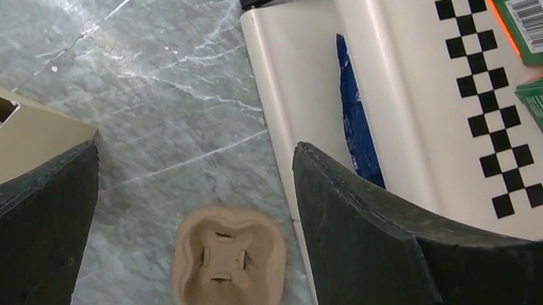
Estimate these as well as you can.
Measured against the claw, the brown moulded carrier at (230, 250) lies right.
In the pointing direction, the distance still to close between the jaws and the brown moulded carrier at (230, 250) is 2.9 in.
